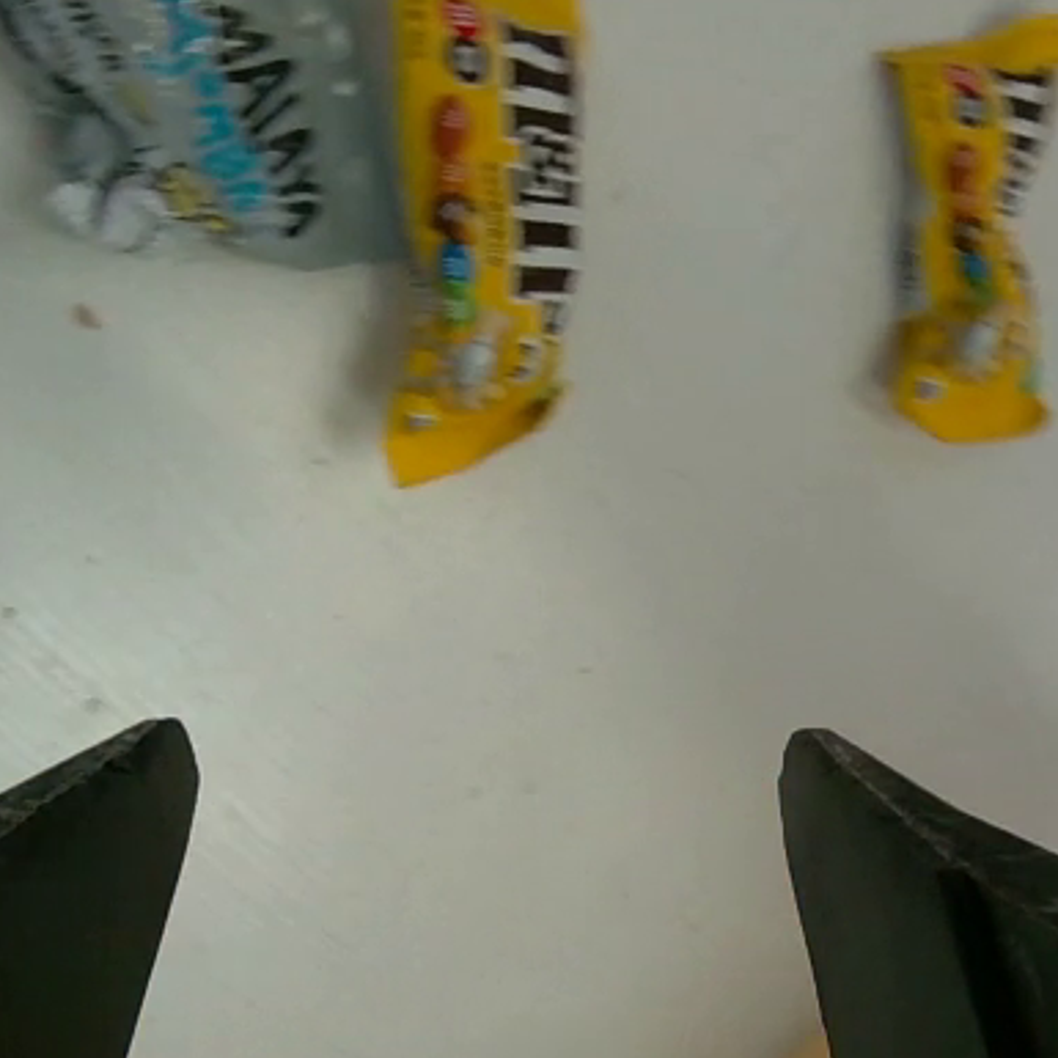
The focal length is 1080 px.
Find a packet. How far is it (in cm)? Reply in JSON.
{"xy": [976, 97], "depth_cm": 33.3}
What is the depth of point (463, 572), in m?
0.34
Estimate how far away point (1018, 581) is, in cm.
43.7
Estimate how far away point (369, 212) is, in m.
0.29
